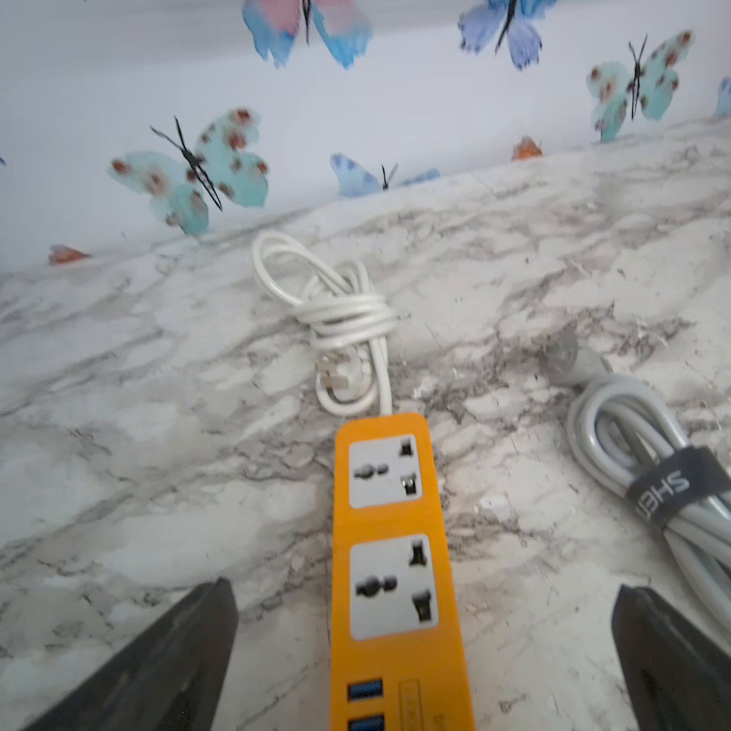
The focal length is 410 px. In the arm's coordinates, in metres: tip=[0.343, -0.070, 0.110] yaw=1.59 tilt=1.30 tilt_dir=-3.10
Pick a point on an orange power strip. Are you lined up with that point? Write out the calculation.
Orange power strip: pixel (396, 668)
Going straight down, the gripper lands at: (436, 687)
Error right in the image ≈ -0.014 m
Error up in the image ≈ 0.005 m
Image right, in the arm's axes = (cos(yaw), sin(yaw)) = (cos(1.59), sin(1.59)) = (-0.019, 1.000)
Image up, in the arm's axes = (-sin(yaw), cos(yaw)) = (-1.000, -0.019)
Move = error right × image right + error up × image up = -0.014 × (-0.019, 1.000) + 0.005 × (-1.000, -0.019) = (-0.005, -0.014) m
New position = tip + move = (0.343, -0.070) + (-0.005, -0.014) = (0.338, -0.084) m
Length of the move = √((-0.005)² + (-0.014)²) = 0.015 m
Lined up (within 0.02 m)? 0.015 < 0.02, so yes
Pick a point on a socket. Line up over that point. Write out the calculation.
Socket: pixel (384, 460)
Going straight down, the gripper lands at: (436, 687)
Error right in the image ≈ -0.022 m
Error up in the image ≈ 0.085 m
Image right, in the arm's axes = (cos(yaw), sin(yaw)) = (cos(1.59), sin(1.59)) = (-0.019, 1.000)
Image up, in the arm's axes = (-sin(yaw), cos(yaw)) = (-1.000, -0.019)
Move = error right × image right + error up × image up = -0.022 × (-0.019, 1.000) + 0.085 × (-1.000, -0.019) = (-0.085, -0.024) m
New position = tip + move = (0.343, -0.070) + (-0.085, -0.024) = (0.258, -0.094) m
Length of the move = √((-0.085)² + (-0.024)²) = 0.088 m
Lined up before the move (within 0.02 m)? 0.088 ≥ 0.02, so no
